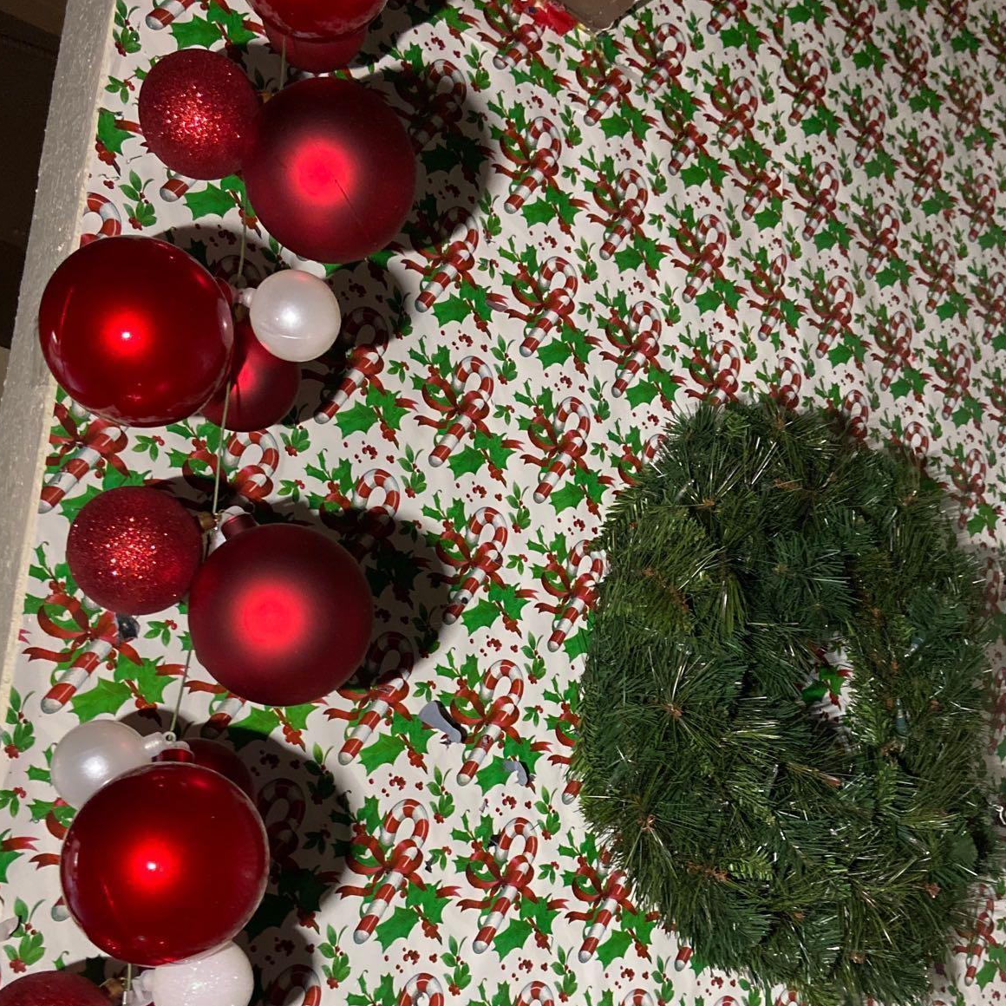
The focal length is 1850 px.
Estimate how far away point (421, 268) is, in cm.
90.0
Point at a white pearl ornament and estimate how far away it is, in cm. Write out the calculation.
Position in the image: (100, 757)
Edges: (53, 778), (157, 731)
Span in the image = sqrt((157 - 53)^2 + (778 - 731)^2) = 114 px
Physical span ≈ 4.3 cm
Depth = focal length * physical span / span in the image = 1850 * 4.3 / 114 = 69.8 cm
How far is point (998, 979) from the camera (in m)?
1.142
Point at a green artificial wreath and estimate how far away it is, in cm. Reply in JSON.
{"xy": [752, 719], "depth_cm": 87.4}
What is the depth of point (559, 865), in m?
0.882
